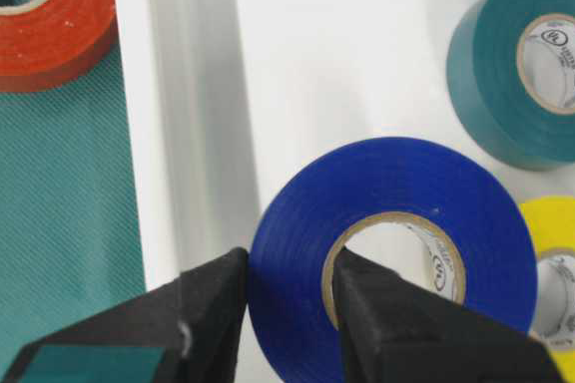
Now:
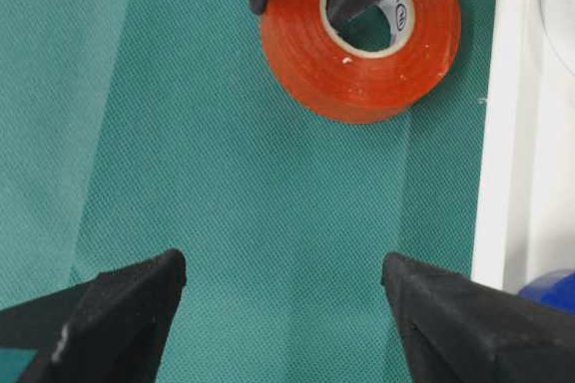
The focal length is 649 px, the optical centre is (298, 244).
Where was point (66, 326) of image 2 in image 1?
on the gripper
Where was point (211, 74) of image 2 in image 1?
out of view
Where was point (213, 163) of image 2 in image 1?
out of view
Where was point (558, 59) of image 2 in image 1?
out of view
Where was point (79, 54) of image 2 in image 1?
out of view
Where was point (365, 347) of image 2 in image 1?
hidden
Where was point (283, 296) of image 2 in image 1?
out of view
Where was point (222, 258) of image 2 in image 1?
out of view
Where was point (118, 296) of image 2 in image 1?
on the gripper
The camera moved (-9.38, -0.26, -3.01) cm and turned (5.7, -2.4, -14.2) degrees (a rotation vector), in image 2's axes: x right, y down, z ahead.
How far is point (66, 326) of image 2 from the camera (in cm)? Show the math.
Same point in image 1: it moves with the camera, so can't triangulate
Estimated depth ≈ 9.5 cm
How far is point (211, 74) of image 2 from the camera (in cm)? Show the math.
Same point in image 1: out of view, so can't triangulate
Estimated depth ≈ 24.3 cm
